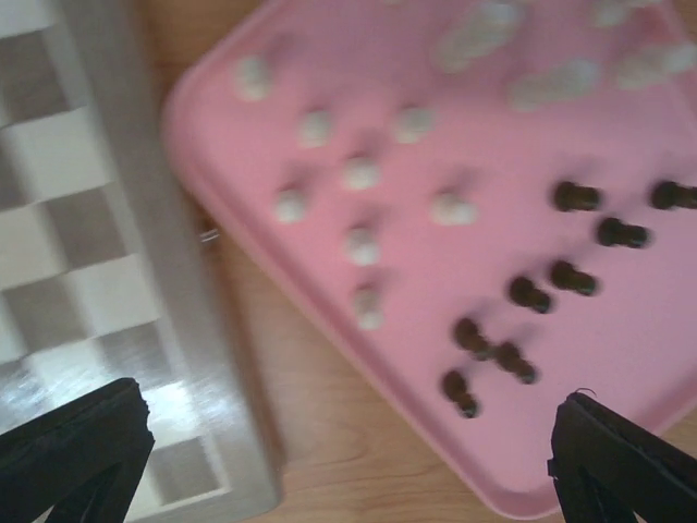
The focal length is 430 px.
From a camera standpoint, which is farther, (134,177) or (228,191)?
(228,191)

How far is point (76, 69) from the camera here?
0.547 feet

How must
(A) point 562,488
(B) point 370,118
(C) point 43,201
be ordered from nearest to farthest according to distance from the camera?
(A) point 562,488 < (C) point 43,201 < (B) point 370,118

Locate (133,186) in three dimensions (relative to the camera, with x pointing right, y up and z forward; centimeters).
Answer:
(-9.1, 3.1, 17.8)

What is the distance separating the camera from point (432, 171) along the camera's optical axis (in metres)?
0.214

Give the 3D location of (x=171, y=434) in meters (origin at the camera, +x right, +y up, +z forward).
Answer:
(-0.084, -0.082, 0.200)

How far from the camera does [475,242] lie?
0.735 feet

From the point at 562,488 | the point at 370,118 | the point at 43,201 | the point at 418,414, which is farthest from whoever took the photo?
the point at 418,414

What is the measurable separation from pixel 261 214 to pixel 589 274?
0.181 meters

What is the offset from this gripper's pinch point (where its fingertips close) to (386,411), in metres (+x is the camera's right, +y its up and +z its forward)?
(0.020, -0.050, 0.143)

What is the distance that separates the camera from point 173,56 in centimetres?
18.6

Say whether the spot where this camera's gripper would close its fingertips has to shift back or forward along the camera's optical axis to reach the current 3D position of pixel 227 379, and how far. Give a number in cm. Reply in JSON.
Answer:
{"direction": "forward", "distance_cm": 10.4}

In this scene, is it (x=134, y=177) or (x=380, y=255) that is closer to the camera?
(x=134, y=177)

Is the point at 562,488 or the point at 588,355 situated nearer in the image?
the point at 562,488

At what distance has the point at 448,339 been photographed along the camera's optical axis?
0.767ft

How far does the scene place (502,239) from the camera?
0.225 m

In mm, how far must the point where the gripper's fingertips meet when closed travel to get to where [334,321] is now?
123

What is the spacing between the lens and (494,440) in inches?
9.85

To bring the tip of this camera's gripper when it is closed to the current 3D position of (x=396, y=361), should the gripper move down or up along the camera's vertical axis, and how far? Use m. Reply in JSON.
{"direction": "down", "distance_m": 0.021}

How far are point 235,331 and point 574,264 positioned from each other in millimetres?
185

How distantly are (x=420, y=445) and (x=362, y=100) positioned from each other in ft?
0.625

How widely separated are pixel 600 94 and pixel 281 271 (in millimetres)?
185

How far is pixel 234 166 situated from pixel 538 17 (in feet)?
0.533

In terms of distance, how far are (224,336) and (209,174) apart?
74mm

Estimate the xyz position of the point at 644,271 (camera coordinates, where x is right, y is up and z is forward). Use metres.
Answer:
(0.167, -0.006, 0.239)

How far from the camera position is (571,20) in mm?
206

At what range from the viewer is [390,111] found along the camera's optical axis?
20.5cm
